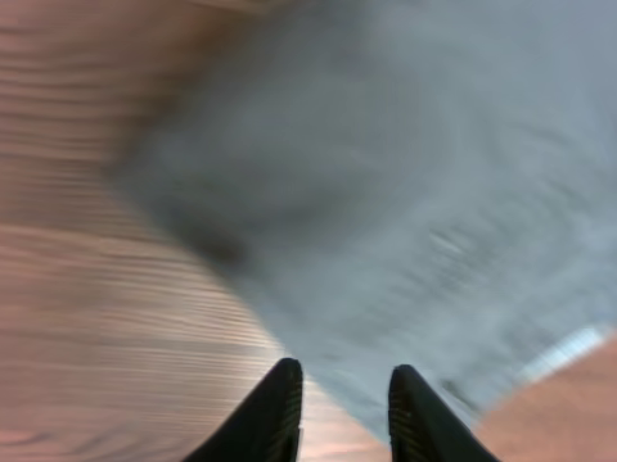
Relative to the end effector, the grey cloth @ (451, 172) falls on the right.
Counting only the direction the gripper points, the grey cloth is ahead of the jaw tips by 15.5 centimetres.
